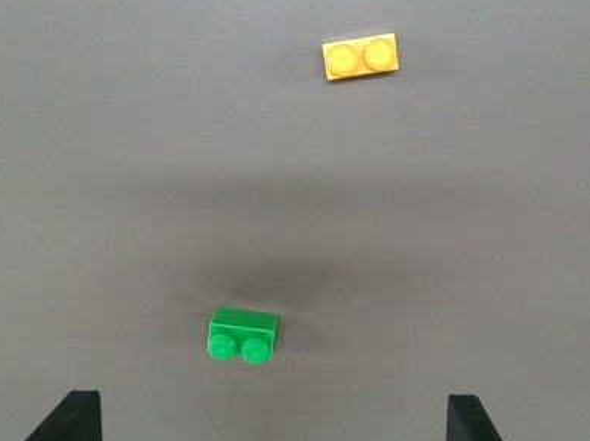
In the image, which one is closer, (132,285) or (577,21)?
(577,21)

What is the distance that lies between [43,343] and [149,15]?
33.9 centimetres

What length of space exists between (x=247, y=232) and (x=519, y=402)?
1.073ft

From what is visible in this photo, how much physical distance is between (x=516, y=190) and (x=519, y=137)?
0.050 meters

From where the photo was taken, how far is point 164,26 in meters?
0.512

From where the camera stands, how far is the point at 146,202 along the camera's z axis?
0.556 meters

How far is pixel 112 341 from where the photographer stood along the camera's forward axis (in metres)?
0.598

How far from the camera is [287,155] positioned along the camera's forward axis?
54.0cm

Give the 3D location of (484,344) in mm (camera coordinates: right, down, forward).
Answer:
(189, 123, 585)

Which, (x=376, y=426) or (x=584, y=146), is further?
(x=376, y=426)

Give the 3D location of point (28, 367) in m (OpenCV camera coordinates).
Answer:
(-0.269, 0.148, 0.610)

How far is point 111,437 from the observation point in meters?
0.628

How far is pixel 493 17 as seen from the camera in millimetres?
500

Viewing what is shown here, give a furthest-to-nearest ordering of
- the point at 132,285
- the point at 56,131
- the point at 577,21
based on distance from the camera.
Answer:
the point at 132,285 → the point at 56,131 → the point at 577,21

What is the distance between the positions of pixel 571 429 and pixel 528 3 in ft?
1.410

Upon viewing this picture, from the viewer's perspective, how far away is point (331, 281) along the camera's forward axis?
1.876 feet

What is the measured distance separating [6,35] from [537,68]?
1.557 feet

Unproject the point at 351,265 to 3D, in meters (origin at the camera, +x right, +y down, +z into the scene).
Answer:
(0.054, 0.043, 0.567)

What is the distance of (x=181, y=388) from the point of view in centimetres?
61.1

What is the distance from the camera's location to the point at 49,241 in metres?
0.570

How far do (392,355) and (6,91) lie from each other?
0.441 meters

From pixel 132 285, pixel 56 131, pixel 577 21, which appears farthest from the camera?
pixel 132 285

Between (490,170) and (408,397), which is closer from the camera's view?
(490,170)
